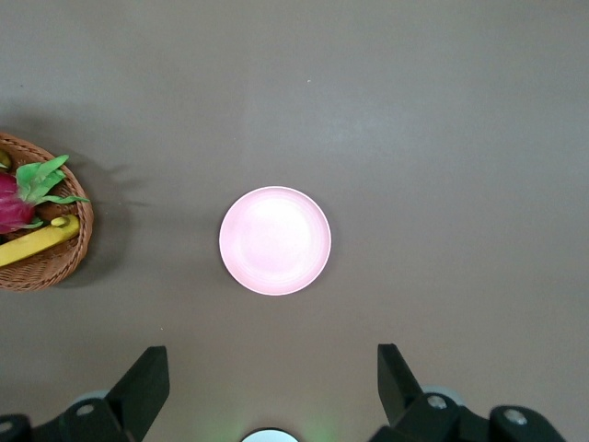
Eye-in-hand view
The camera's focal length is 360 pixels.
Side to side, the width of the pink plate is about 20 centimeters.
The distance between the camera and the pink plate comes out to 64 centimeters.
